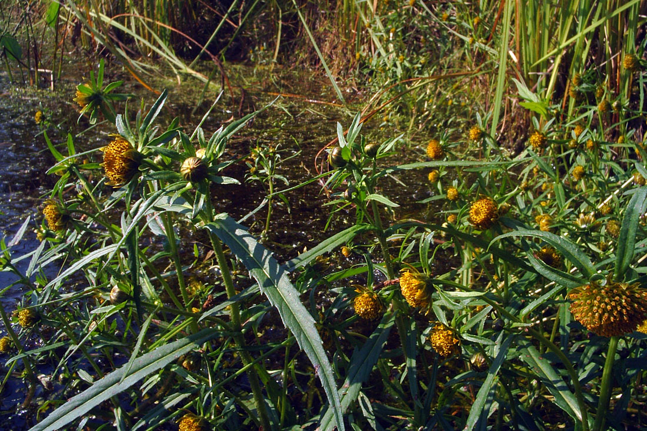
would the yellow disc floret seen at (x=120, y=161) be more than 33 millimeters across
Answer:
No
